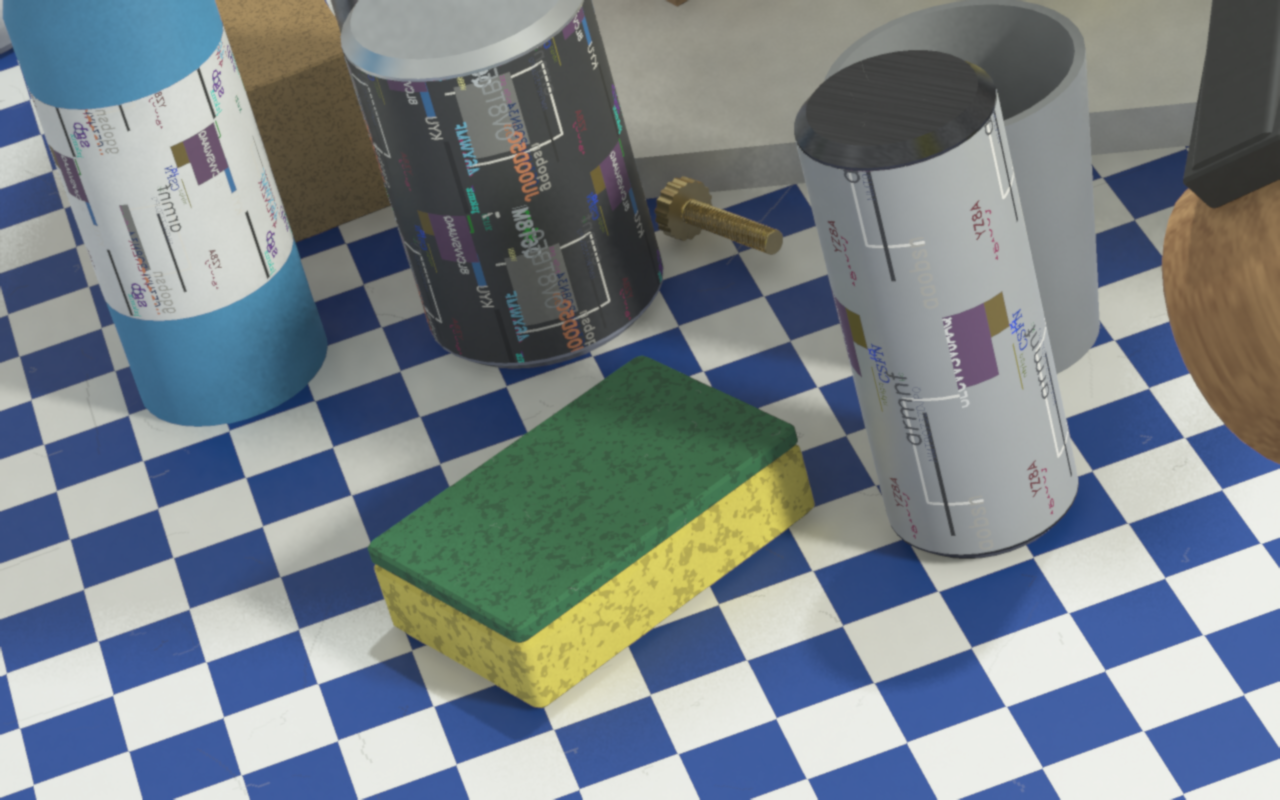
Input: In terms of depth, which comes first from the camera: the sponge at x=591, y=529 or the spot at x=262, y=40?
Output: The sponge at x=591, y=529.
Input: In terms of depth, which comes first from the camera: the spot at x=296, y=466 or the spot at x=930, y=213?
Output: The spot at x=930, y=213.
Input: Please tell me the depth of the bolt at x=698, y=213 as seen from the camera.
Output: 1272 mm.
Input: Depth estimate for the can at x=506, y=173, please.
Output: 1202 mm.
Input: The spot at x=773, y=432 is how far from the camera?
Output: 1139 mm.
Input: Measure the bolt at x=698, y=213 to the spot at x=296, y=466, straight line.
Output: 148 mm.
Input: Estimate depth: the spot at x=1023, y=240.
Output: 1081 mm.
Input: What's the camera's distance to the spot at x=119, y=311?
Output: 1248 mm.
